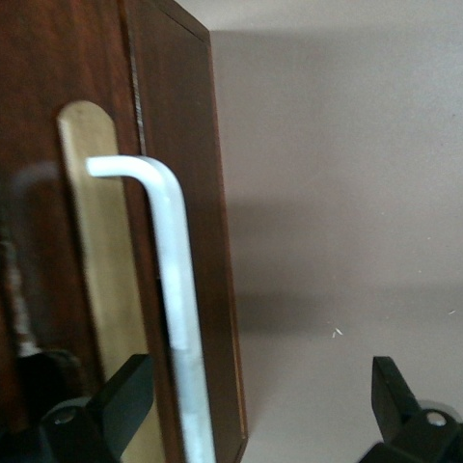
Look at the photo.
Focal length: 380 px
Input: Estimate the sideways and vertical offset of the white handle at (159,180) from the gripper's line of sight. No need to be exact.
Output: left: 4 cm and up: 8 cm
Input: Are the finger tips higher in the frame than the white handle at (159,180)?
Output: no
